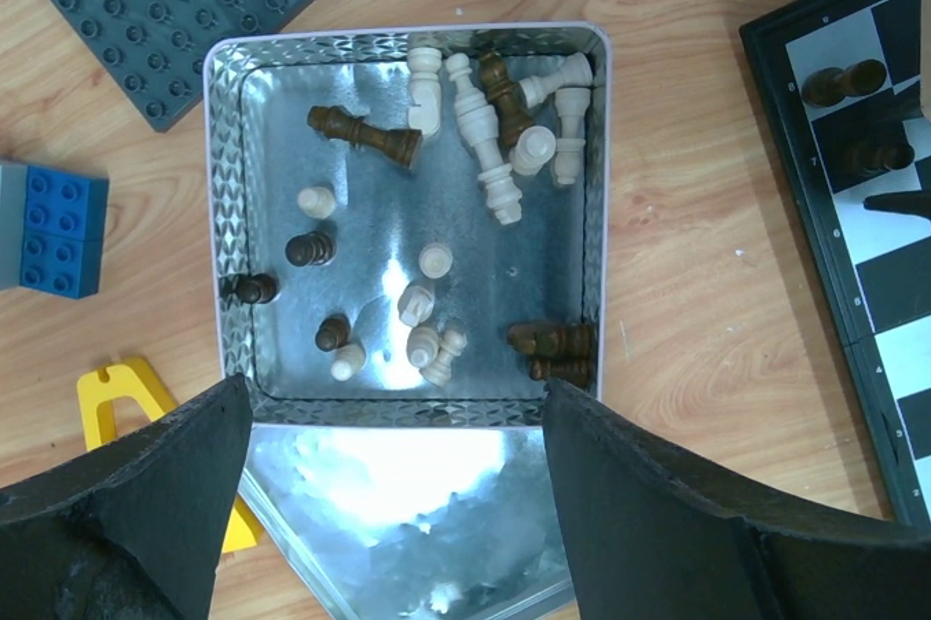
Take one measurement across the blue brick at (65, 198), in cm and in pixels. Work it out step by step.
Physical size ≈ 3.2 cm
Edge pixels: (58, 236), (71, 174)
Size in the image = √((71 - 58)² + (236 - 174)²) = 63 px
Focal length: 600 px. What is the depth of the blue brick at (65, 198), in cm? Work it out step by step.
Distance from the camera = focal length · physical size / size in the image = 600 · 3.2 / 63 = 30.5 cm
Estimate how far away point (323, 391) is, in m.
0.320
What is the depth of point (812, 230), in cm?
27.4
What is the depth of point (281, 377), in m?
0.322
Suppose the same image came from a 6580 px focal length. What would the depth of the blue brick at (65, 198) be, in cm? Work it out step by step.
Distance from the camera = focal length · physical size / size in the image = 6580 · 3.2 / 63 = 334.2 cm
